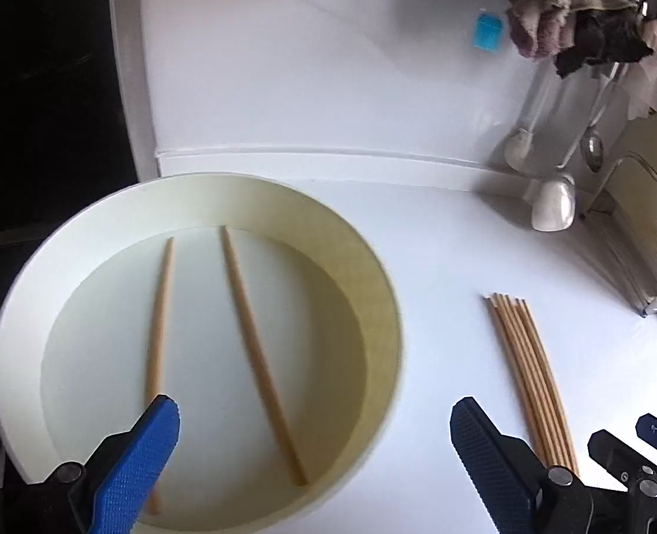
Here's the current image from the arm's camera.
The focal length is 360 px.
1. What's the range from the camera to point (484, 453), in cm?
That's 8.4 cm.
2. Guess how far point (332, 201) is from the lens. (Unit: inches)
About 16.9 in.
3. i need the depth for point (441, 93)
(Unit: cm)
Roughly 39.6 cm.
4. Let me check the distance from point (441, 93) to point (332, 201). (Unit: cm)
Straight line: 19.6 cm.
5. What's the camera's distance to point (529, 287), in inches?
It's roughly 15.1 in from the lens.
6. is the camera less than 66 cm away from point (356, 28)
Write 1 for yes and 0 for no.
1
